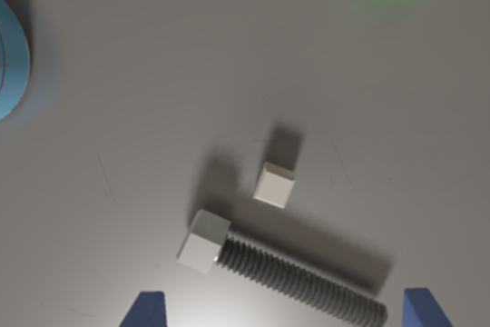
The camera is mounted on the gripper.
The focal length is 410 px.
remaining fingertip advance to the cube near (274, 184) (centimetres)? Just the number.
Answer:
9.9
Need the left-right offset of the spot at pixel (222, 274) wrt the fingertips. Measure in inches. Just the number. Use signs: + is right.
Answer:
-1.5
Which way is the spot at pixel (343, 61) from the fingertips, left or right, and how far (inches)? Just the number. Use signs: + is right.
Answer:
+1.3
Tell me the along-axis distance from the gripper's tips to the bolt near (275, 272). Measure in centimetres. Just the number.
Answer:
9.4
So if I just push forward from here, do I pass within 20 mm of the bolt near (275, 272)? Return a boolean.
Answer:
False
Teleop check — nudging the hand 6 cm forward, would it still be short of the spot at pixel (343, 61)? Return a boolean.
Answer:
True
